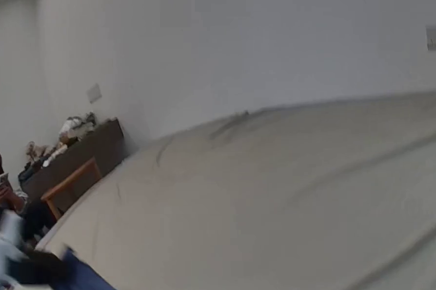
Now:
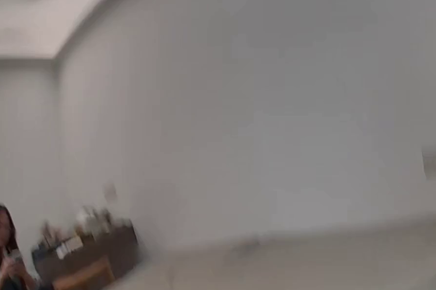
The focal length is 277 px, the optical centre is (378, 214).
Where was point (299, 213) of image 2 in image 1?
[292, 85]
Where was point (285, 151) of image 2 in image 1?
[279, 21]
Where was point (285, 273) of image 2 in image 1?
[276, 138]
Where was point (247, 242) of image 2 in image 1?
[237, 119]
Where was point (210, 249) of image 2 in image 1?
[199, 131]
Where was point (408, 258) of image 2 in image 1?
[405, 122]
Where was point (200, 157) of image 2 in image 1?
[188, 37]
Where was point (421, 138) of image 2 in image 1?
[425, 12]
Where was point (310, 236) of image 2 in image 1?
[303, 108]
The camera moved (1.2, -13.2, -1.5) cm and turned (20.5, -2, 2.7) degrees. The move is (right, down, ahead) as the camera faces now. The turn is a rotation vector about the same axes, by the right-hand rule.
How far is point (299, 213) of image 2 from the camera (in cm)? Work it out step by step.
Same point in image 1: (292, 85)
Lens distortion: too large to triangulate
Estimated depth ≈ 132.4 cm
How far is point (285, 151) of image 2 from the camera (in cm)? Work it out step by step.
Same point in image 1: (279, 21)
Lens distortion: too large to triangulate
Estimated depth ≈ 124.1 cm
